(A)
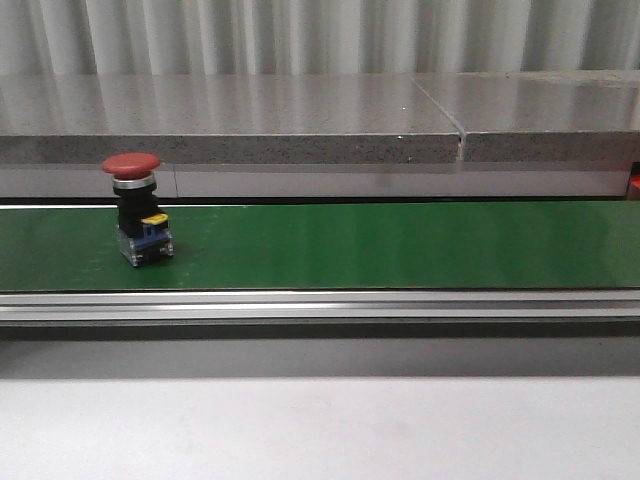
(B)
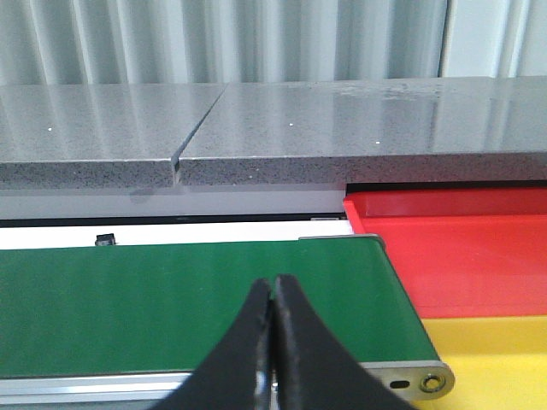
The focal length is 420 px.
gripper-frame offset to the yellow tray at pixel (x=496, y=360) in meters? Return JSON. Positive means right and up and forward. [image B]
{"right_m": 0.174, "up_m": -0.170, "forward_m": 0.173}
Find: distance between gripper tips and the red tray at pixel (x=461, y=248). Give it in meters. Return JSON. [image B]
{"estimate_m": 0.436}
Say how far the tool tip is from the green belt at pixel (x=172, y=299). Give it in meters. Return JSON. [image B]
{"estimate_m": 0.217}
